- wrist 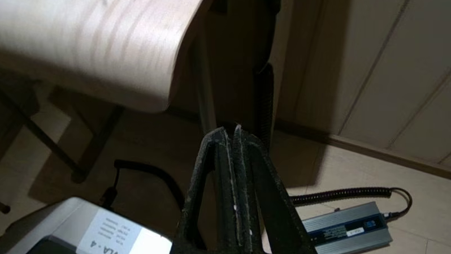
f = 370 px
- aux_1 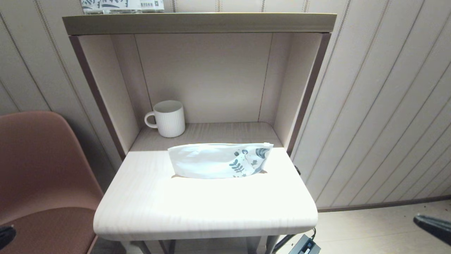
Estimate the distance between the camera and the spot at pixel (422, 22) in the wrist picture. 24.0 inches
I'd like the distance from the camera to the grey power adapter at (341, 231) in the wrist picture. 36.9 inches
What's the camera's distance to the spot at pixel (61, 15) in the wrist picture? 11.2 inches
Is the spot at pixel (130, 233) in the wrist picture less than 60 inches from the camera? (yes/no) Yes
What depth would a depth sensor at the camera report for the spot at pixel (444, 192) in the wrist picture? 38.5 inches
